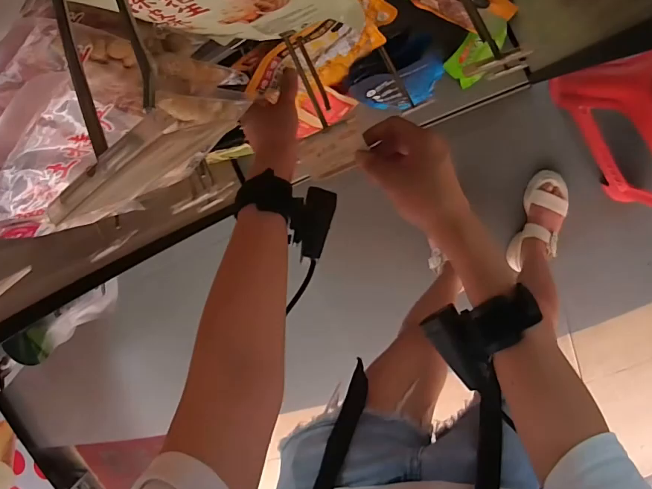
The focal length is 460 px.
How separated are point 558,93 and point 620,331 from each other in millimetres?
840

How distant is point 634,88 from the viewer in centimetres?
55.7

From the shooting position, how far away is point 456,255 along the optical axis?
32.1 centimetres

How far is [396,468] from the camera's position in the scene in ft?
1.41

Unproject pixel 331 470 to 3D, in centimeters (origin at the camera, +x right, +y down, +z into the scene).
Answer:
(0.3, 24.0, 44.6)

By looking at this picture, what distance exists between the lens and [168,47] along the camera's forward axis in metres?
0.39

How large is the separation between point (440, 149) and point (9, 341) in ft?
1.78

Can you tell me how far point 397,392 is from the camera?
22.64 inches

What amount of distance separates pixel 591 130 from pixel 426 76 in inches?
14.95

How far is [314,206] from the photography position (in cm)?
43.5

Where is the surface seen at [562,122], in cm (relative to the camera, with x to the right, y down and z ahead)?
(58.8, -30.8, 100.8)

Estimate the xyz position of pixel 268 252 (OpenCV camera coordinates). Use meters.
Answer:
(-0.046, 0.006, 0.367)

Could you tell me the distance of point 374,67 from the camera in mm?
687

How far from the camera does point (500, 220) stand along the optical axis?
1.01 metres

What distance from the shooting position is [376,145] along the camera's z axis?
39.0cm
